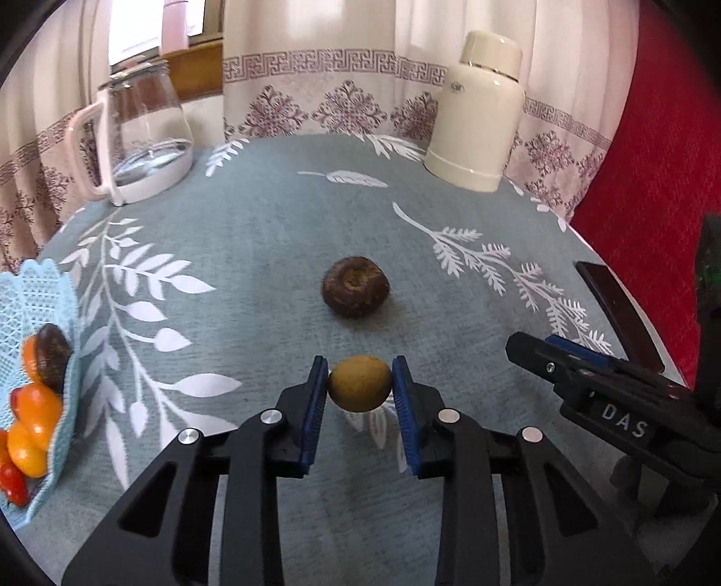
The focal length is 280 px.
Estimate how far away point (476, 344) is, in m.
0.174
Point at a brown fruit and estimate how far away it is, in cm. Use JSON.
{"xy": [356, 287], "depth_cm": 17.3}
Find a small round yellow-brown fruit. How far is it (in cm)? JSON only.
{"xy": [361, 381], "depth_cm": 11.1}
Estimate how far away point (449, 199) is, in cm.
31.5
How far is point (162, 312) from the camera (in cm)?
16.4
